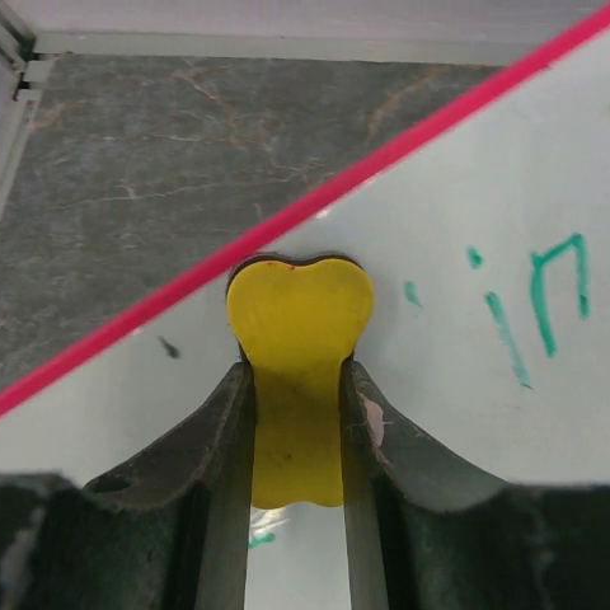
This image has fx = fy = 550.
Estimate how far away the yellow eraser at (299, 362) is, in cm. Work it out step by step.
Real span ≈ 6.4 cm
Endpoints: (299, 263), (299, 501)
Span in pixels = 501 − 263 = 238 px
Distance = focal length × real span ÷ span in pixels = 550 × 6.4 ÷ 238 = 14.8 cm
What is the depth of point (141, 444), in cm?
15.9
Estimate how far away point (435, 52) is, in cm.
39.7
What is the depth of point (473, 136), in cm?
15.2
